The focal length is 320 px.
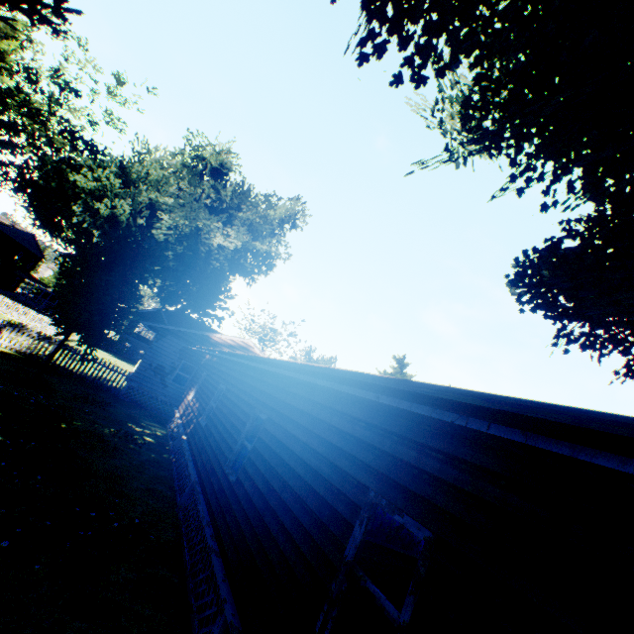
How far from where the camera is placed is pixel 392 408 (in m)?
2.68

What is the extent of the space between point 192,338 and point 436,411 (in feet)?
67.5

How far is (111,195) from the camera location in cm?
2980

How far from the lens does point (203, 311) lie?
120 feet

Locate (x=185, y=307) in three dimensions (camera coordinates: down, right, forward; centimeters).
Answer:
(-106, -1482, 3578)

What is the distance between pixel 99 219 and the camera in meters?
29.8

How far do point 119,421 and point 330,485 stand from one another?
13.8 metres

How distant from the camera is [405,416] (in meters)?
3.76

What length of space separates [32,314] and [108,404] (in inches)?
759

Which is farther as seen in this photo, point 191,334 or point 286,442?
point 191,334

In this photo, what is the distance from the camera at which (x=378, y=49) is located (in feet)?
12.4

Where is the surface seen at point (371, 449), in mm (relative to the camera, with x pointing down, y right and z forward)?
(1753, 729, 4203)

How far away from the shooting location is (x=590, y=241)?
17.9 metres

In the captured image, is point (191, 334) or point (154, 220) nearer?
point (191, 334)

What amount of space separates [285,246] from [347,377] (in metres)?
34.9

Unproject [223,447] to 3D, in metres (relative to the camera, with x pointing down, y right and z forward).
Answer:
(3.59, -2.58, 8.73)

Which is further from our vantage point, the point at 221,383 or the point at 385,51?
the point at 221,383

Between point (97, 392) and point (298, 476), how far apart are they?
17.0 metres

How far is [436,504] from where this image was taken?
123 inches

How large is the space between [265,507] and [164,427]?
1432 centimetres

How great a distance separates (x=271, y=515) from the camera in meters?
5.21

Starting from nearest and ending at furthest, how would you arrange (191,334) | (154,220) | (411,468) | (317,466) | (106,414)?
1. (411,468)
2. (317,466)
3. (106,414)
4. (191,334)
5. (154,220)

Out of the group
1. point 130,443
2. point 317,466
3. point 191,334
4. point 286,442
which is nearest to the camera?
point 317,466
